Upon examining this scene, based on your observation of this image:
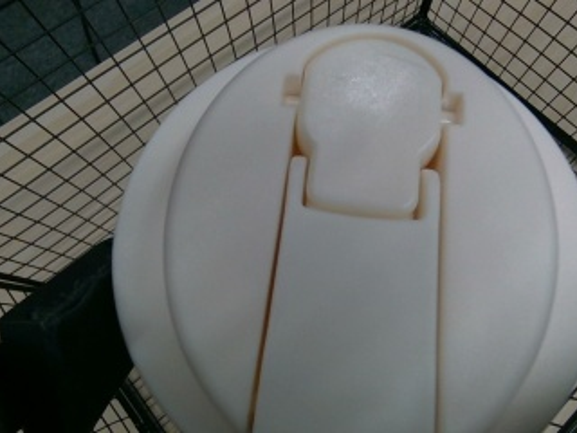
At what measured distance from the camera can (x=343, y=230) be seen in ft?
0.181

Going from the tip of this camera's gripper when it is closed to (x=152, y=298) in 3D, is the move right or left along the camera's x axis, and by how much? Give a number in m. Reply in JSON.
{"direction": "left", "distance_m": 0.036}

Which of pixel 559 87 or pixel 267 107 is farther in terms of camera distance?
pixel 559 87

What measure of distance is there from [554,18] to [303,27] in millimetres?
199

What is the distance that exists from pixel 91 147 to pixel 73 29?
98.8 centimetres

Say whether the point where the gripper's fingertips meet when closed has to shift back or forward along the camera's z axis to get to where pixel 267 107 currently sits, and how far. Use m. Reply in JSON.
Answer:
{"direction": "back", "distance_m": 0.047}

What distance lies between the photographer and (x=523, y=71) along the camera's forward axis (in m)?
0.284

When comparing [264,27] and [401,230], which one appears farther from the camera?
[264,27]

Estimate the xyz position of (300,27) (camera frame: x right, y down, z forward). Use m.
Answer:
(0.010, -0.149, 0.308)

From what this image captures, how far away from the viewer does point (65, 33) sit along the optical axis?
1058mm

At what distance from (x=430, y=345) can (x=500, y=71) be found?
0.999 feet

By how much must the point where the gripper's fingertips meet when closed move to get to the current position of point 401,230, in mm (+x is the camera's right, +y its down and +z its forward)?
(0, -6, -59)

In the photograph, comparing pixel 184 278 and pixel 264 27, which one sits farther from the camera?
pixel 264 27

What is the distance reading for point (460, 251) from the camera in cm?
5.3

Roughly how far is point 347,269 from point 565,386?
0.034 metres

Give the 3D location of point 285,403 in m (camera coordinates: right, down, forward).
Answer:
(0.000, 0.024, 0.049)

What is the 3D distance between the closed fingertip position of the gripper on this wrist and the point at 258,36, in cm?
24.8

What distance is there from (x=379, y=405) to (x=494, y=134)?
43mm

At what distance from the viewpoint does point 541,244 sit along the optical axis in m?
0.052

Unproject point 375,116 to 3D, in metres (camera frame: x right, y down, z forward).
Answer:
(0.014, -0.016, 0.061)

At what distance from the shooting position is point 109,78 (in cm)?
30.4

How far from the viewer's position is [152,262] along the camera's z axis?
0.201 feet

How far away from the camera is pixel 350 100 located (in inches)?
2.46

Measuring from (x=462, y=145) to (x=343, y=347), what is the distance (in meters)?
0.035

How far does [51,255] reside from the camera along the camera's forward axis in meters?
0.269
